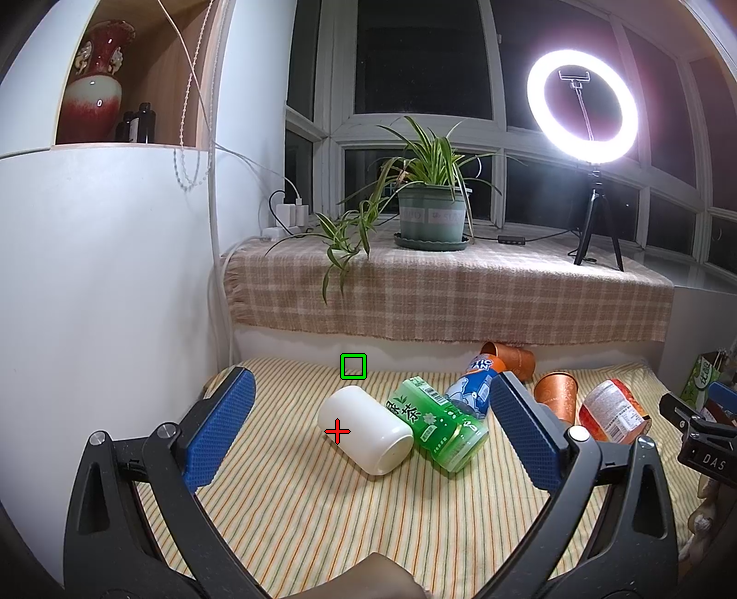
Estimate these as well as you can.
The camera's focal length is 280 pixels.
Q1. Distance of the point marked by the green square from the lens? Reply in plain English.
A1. Roughly 49.0 cm.

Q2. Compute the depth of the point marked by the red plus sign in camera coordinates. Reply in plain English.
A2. I'd estimate 28.3 cm.

